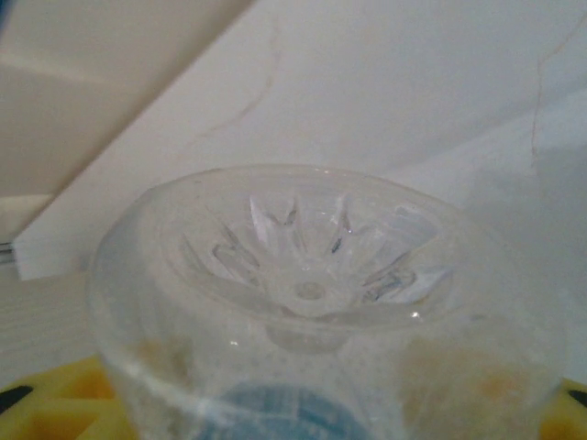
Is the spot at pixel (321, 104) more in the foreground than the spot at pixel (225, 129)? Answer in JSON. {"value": true}
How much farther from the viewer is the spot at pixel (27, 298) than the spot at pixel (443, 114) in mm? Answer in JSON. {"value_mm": 140}
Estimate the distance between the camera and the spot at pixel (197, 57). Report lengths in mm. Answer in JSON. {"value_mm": 304}
